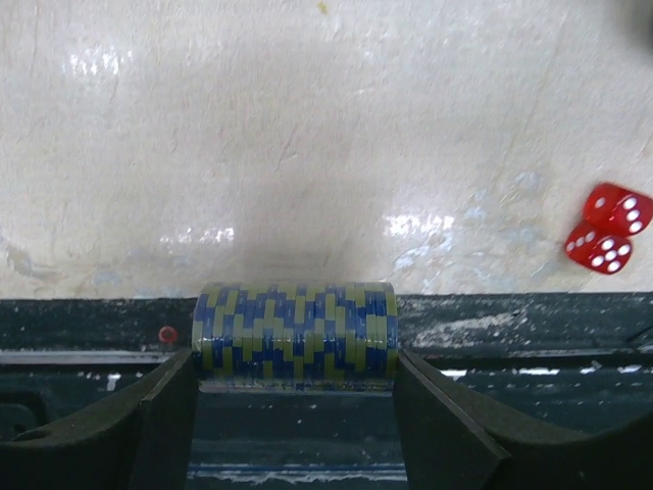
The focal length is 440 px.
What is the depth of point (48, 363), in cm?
22.7
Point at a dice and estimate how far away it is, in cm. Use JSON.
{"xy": [598, 249], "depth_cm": 17.9}
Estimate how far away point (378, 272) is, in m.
0.203
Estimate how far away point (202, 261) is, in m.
0.202
